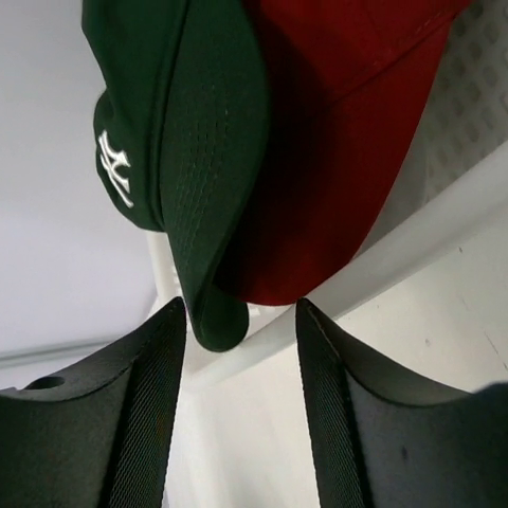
> If the photo were rotated 90 degrees counterclockwise, would the green cap @ 189,127 appear below or above the red cap @ 326,159?
(A) below
(B) above
(A) below
> If the green cap @ 189,127 slides right in the image, does the sideways gap between it and the red cap @ 326,159 get smaller?
(A) yes
(B) no
(A) yes
